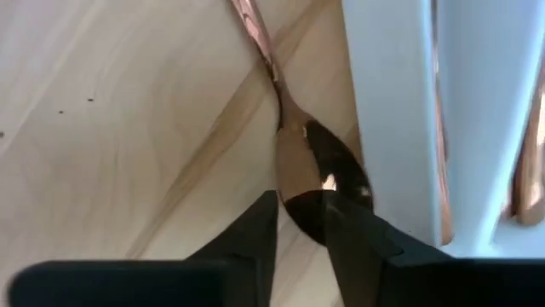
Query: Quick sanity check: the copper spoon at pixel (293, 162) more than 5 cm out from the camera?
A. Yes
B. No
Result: A. Yes
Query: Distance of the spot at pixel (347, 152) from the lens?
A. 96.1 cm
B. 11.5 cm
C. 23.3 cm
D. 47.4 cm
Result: B. 11.5 cm
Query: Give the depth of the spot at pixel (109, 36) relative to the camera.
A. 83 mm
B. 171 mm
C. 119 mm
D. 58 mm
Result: A. 83 mm
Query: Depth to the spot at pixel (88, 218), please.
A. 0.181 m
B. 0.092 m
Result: B. 0.092 m
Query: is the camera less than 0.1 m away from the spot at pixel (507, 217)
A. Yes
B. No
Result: B. No
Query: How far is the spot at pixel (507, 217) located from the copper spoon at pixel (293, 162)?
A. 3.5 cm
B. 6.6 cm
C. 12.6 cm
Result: C. 12.6 cm
